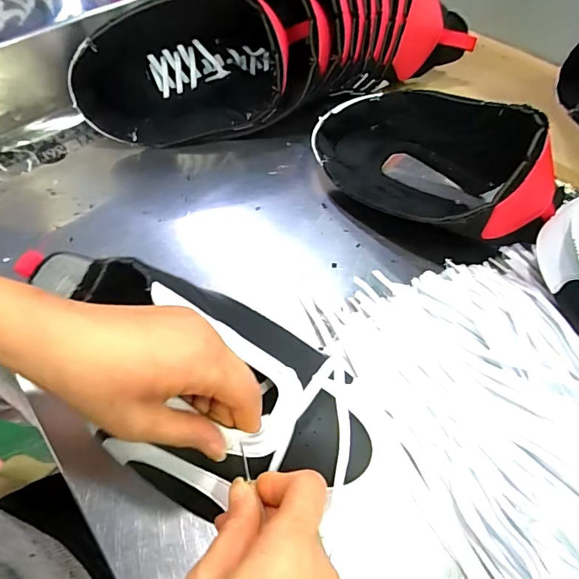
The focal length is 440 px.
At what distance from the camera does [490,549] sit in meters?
0.258

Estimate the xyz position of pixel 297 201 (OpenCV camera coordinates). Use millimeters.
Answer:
(9, -92, 465)

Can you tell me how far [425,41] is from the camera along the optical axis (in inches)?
20.30

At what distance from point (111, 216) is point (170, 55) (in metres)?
0.204

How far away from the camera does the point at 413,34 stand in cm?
50.4

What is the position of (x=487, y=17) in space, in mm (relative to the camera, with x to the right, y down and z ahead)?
(294, -403, 654)

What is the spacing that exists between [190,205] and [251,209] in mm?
67

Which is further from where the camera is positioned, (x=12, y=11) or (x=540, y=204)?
(x=12, y=11)

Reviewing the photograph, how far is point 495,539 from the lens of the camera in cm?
26.0

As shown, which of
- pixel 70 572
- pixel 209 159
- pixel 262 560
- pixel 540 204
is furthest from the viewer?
pixel 209 159

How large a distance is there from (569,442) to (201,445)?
222 mm

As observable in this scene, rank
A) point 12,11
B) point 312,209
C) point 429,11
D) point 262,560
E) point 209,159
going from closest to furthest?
1. point 262,560
2. point 312,209
3. point 429,11
4. point 209,159
5. point 12,11

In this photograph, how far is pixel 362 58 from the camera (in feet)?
1.683

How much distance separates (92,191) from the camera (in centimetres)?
49.6

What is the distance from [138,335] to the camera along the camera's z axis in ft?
0.724

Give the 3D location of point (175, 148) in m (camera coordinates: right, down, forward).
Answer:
(-0.139, -0.171, 0.535)

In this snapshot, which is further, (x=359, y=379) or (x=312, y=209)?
(x=312, y=209)

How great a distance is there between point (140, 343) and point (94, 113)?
407 millimetres

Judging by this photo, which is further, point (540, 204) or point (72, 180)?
point (72, 180)

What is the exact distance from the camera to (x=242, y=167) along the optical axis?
51.1 centimetres

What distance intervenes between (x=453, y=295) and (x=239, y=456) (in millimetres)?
200

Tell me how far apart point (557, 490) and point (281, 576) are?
7.10 inches

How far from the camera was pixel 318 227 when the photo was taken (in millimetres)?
442
